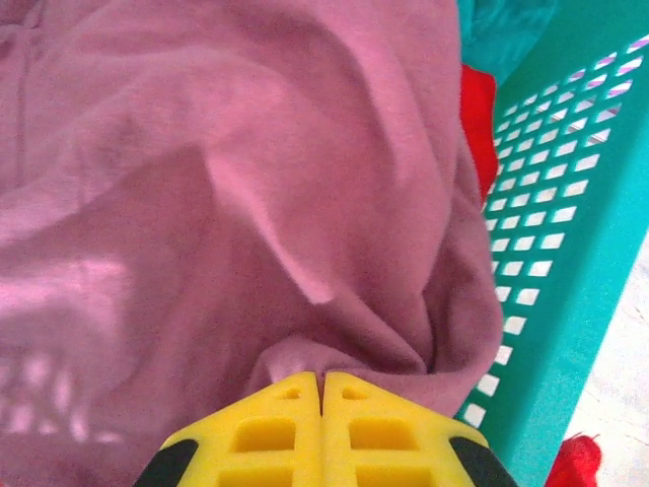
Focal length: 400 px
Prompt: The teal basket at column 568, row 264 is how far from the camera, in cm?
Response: 12.0 cm

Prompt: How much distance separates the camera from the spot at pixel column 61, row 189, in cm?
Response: 10.7 cm

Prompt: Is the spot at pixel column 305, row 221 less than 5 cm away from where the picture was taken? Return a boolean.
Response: false

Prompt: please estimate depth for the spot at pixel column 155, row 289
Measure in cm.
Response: 11.5 cm

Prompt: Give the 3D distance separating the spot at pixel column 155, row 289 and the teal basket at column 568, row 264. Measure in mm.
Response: 124 mm

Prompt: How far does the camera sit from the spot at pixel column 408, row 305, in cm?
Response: 11.4 cm

